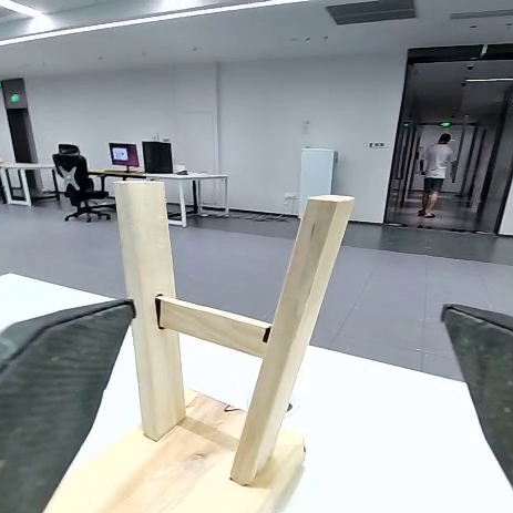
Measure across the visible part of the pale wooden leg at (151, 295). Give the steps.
Actual size: about 21.5 cm
Endpoints: (138, 182), (167, 433)
Size in the image = sqrt((167 - 138)^2 + (433 - 182)^2) = 253 px
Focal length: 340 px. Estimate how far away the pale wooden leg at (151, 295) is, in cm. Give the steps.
Depth = focal length * actual size / size in the image = 340 * 21.5 / 253 = 28.9 cm
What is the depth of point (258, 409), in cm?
23.7
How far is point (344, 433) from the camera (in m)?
0.34
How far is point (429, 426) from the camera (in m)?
0.35
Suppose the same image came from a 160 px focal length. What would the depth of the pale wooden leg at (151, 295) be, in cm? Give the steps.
Depth = focal length * actual size / size in the image = 160 * 21.5 / 253 = 13.6 cm
